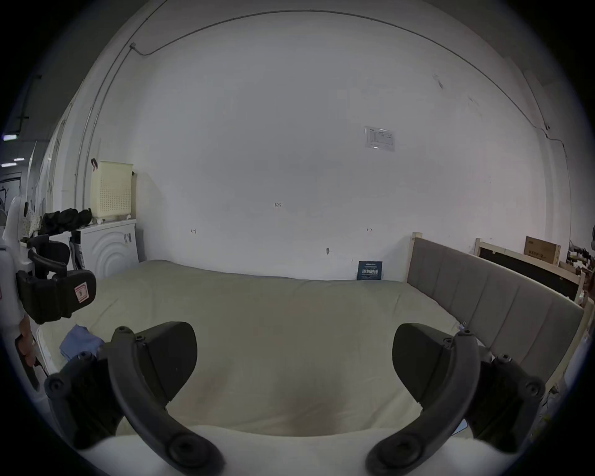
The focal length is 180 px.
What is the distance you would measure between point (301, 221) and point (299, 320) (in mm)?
628

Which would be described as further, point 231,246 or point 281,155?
point 231,246

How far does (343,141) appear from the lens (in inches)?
39.86

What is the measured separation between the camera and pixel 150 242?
119.9 centimetres

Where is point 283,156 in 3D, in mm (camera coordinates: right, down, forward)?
(-93, -523, 1047)

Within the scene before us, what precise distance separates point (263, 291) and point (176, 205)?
957 millimetres

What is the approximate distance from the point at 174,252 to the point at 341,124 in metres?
1.561

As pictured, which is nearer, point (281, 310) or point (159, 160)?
point (281, 310)

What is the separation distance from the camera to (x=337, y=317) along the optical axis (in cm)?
67.9

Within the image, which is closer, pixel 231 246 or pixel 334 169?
pixel 334 169

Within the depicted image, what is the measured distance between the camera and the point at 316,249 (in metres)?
1.135

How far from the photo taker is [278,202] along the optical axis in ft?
3.602

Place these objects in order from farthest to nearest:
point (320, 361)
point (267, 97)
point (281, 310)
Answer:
1. point (267, 97)
2. point (281, 310)
3. point (320, 361)

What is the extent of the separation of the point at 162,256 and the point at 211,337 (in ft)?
3.690

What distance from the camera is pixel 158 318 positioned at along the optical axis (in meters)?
0.513

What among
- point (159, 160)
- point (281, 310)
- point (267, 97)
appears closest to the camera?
point (281, 310)

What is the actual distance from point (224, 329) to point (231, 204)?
31.87 inches

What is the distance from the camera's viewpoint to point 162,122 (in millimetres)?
1017

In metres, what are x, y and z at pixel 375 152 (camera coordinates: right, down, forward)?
(0.517, -0.570, 1.013)

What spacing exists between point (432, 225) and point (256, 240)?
4.195 feet

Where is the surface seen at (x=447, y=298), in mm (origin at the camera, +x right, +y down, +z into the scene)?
(706, 286, 604)

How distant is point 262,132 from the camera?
3.351 feet

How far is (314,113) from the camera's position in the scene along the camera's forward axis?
98.4cm
